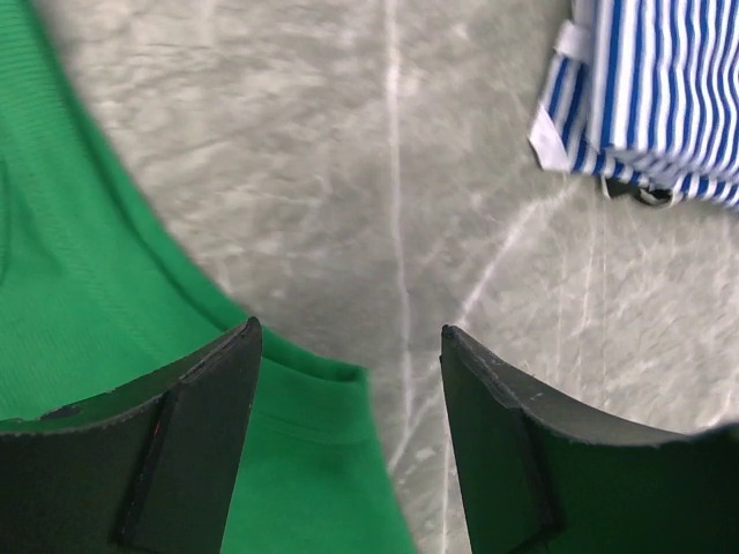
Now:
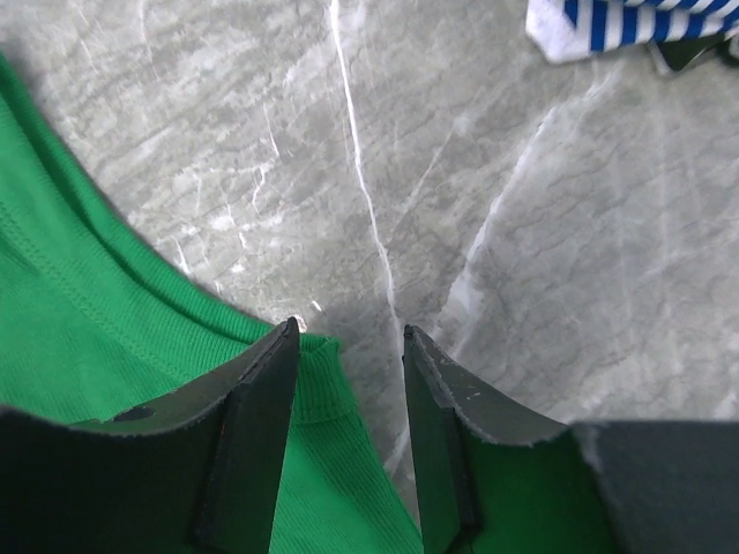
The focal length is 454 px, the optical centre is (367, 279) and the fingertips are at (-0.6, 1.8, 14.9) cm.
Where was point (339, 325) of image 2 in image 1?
[362, 354]
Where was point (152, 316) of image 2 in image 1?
[194, 332]
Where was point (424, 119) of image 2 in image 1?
[450, 189]
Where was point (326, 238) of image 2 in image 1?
[361, 277]
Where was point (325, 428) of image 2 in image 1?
[346, 450]
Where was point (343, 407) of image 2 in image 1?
[365, 431]
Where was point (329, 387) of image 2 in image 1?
[355, 413]
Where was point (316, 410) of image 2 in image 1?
[340, 433]
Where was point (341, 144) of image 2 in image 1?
[383, 196]
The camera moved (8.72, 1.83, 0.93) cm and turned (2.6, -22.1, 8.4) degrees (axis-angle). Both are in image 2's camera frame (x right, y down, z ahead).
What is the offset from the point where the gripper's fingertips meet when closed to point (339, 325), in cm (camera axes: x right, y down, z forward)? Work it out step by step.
Match in image 1: (362, 354)
Lens distortion: small
With the camera's turn undone = (362, 354) rotated by (-2.6, 22.1, -8.4) degrees = (560, 369)
Shift in x = 560 - 339 = 221 px
Pixels from centre = 560 - 367 = 193 px
Depth = (focal length * move right - pixels from centre * move ahead) / shift = (454 * 8.72 - 193 * 0.93) / 221 = (3958.88 - 179.49) / 221 = 3779.39 / 221 = 17.1 cm
Right of the camera = (x - centre x) * depth / focal length = (339 - 367) * 17.1 / 454 = -1.1 cm
Down from the camera = (y - centre y) * depth / focal length = (325 - 279) * 17.1 / 454 = 1.7 cm
From the fingertips = (right, down, depth) - fingertips = (-1.1, 1.7, 17.1) - (-0.6, 1.8, 14.9) = (-0.5, -0.1, 2.2) cm
Would the fingertips close on that exact spot? maybe
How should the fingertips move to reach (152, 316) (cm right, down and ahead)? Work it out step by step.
Match in image 1: (194, 332)
Lens distortion: small
With the camera's turn undone = (194, 332) rotated by (-2.6, 22.1, -8.4) degrees = (386, 360)
Shift in x = 386 - 152 = 234 px
Pixels from centre = 386 - 367 = 19 px
Depth = (focal length * move right - pixels from centre * move ahead) / shift = (454 * 8.72 - 19 * 0.93) / 234 = (3958.88 - 17.67) / 234 = 3941.21 / 234 = 16.8 cm
Right of the camera = (x - centre x) * depth / focal length = (152 - 367) * 16.8 / 454 = -8.0 cm
Down from the camera = (y - centre y) * depth / focal length = (316 - 279) * 16.8 / 454 = 1.4 cm
From the fingertips = (right, down, depth) - fingertips = (-8.0, 1.4, 16.8) - (-0.6, 1.8, 14.9) = (-7.4, -0.4, 1.9) cm
Would the fingertips close on that exact spot? no
